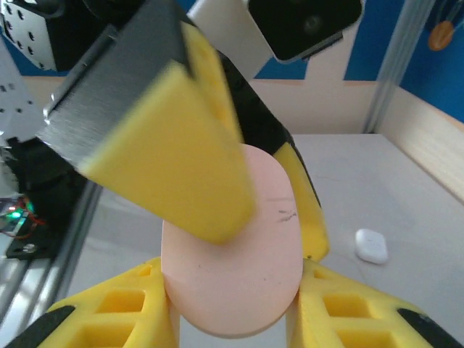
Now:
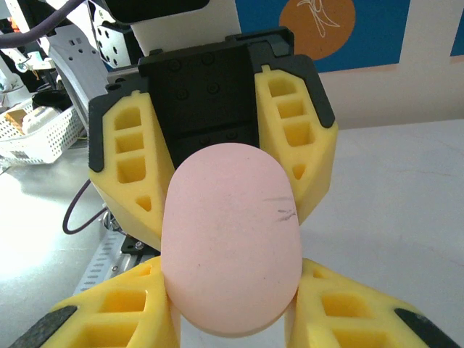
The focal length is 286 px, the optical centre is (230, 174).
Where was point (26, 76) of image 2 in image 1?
out of view
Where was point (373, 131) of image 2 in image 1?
hidden
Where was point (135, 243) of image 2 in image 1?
[25, 245]
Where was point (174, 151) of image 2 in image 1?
hidden
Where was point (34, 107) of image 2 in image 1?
out of view
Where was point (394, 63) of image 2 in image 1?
[300, 79]
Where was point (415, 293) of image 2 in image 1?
hidden
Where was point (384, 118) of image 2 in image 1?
[291, 127]
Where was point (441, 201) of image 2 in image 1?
[331, 202]
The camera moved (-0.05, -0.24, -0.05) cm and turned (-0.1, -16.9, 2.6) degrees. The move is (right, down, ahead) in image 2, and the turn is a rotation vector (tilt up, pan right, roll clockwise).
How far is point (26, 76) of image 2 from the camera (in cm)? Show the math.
Same point in image 1: out of view, so can't triangulate
Depth ≈ 118.9 cm
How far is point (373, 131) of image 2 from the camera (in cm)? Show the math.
Same point in image 1: hidden, so can't triangulate
Depth ≈ 66.7 cm
